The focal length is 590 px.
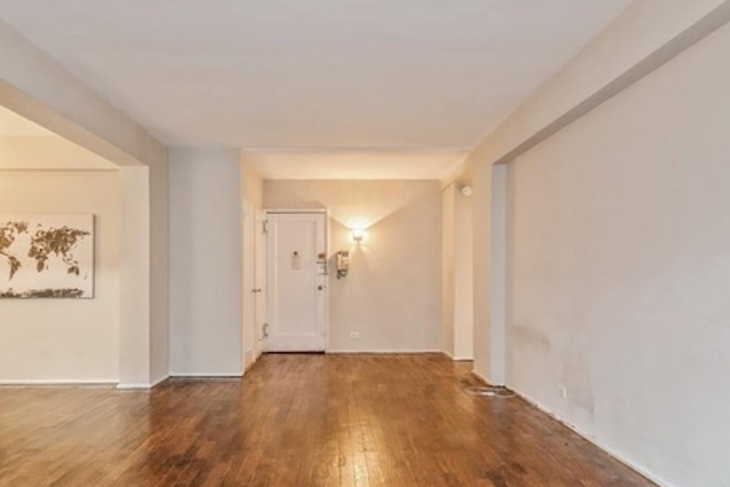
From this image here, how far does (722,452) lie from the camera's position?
8.65 ft

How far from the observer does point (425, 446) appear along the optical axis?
3.93m

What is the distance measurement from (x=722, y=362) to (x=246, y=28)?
315 cm

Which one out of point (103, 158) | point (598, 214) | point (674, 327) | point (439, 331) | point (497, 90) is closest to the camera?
point (674, 327)

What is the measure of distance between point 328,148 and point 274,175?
7.20 ft

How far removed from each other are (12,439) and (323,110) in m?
3.53

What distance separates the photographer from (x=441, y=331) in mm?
8835

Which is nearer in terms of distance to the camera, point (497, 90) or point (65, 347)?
point (497, 90)

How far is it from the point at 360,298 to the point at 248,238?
212 cm

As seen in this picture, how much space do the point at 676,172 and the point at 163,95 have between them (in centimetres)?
385

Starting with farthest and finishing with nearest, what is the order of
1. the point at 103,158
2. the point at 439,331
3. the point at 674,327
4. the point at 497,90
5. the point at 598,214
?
the point at 439,331
the point at 103,158
the point at 497,90
the point at 598,214
the point at 674,327

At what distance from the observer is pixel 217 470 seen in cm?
343

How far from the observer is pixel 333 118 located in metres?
5.48

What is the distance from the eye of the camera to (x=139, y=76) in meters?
4.47

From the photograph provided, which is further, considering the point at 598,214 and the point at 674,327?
the point at 598,214

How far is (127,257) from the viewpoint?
6.19 meters

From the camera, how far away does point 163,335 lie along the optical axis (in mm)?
6560

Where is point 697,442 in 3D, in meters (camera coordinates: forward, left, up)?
(2.83, -1.66, -1.00)

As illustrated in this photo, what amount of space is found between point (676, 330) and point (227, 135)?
15.4 ft

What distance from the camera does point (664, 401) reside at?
10.3 ft

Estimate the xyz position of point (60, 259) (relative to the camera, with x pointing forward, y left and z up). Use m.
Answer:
(6.44, 3.31, -0.19)

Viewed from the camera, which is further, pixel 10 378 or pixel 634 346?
pixel 10 378

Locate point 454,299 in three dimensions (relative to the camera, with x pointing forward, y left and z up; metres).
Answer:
(8.14, -1.25, -0.80)
